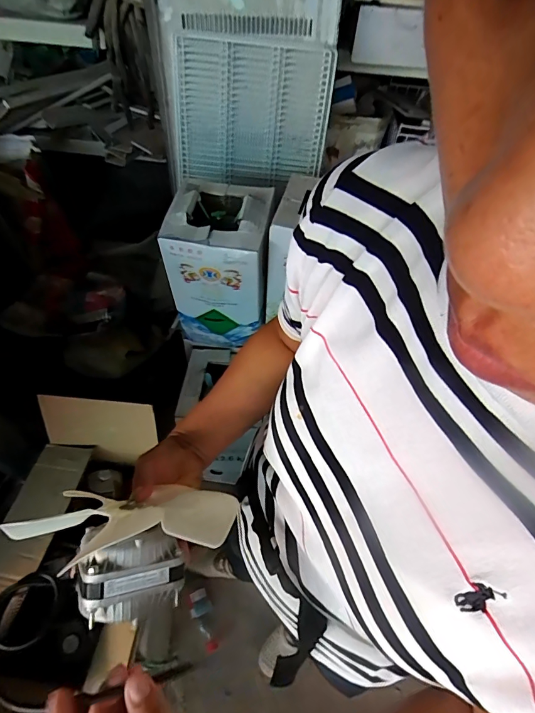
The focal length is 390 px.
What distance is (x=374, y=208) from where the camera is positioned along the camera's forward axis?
0.778 ft

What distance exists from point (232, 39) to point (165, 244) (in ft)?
2.03

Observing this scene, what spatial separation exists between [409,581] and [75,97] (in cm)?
176.6

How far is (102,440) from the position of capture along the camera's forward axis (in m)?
0.94

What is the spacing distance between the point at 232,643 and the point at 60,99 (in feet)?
6.09

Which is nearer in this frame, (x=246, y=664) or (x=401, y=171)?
(x=401, y=171)

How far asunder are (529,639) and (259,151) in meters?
1.29

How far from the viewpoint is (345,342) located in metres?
0.26

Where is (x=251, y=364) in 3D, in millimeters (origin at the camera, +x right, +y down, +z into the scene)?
(-19, 9, 477)

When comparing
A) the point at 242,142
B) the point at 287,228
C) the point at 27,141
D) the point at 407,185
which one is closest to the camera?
the point at 407,185

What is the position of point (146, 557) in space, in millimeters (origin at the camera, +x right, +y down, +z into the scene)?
(-99, 164, 324)

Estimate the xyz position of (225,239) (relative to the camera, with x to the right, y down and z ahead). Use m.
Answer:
(-0.099, -0.275, 0.924)

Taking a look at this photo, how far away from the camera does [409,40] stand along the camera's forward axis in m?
1.12

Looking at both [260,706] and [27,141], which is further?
[27,141]

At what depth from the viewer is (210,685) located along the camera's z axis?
41.62 inches

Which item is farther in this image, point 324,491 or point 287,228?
point 287,228

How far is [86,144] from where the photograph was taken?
1553 mm

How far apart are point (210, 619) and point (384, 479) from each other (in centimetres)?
113.0

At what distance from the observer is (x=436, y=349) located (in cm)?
20.2

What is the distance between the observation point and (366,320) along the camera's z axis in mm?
241

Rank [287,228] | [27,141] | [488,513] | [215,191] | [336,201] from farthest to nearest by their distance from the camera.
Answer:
[27,141] → [215,191] → [287,228] → [336,201] → [488,513]

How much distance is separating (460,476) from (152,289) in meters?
1.39

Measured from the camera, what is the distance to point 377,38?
44.41 inches
